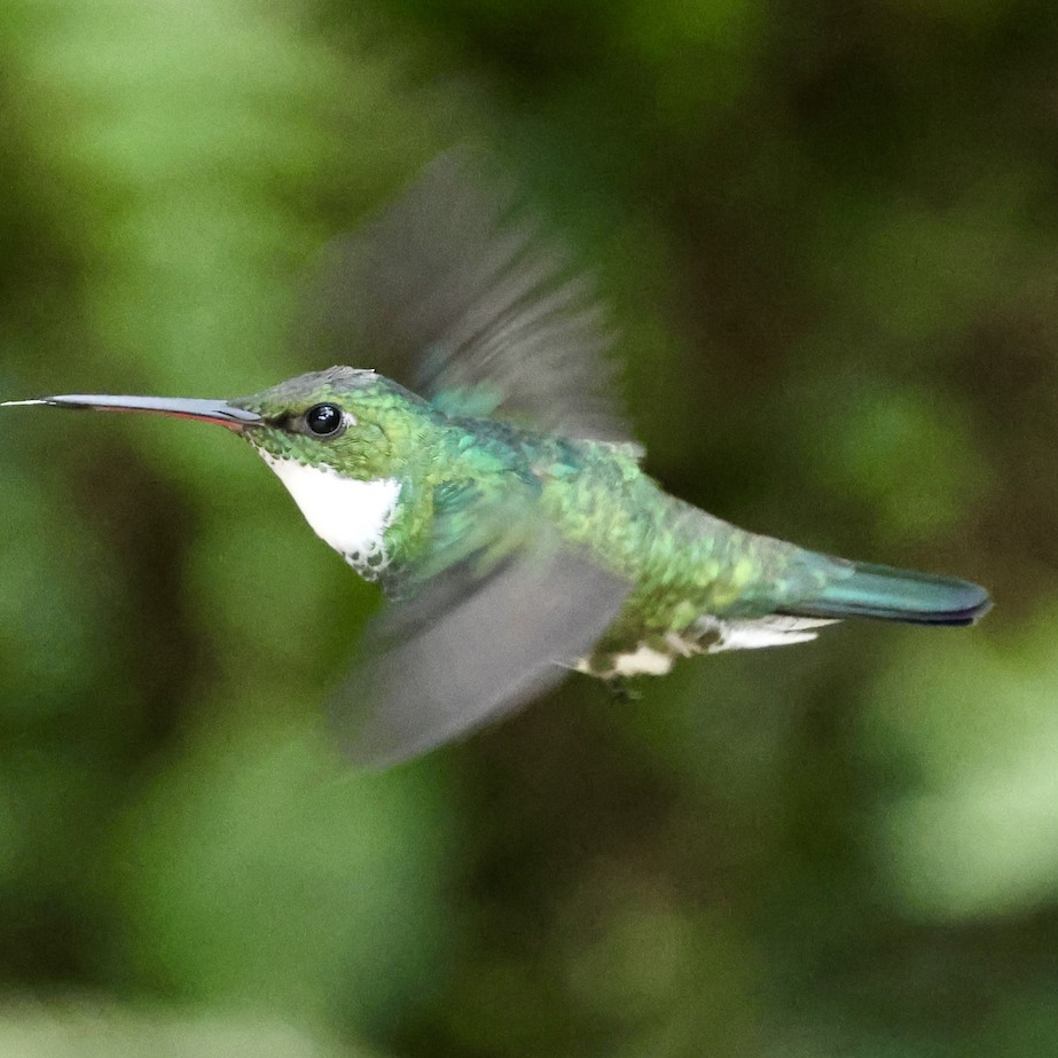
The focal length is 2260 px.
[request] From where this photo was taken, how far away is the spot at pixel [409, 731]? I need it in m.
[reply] around 0.186m
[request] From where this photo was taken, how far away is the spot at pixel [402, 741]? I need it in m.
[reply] around 0.185m
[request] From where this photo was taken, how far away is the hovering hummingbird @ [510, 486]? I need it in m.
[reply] around 0.240m
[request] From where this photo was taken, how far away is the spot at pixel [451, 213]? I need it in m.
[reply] around 0.243m
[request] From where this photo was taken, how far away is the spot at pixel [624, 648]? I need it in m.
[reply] around 0.249m
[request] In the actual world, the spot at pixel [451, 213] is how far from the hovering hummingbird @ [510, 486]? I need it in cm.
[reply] around 3.0cm
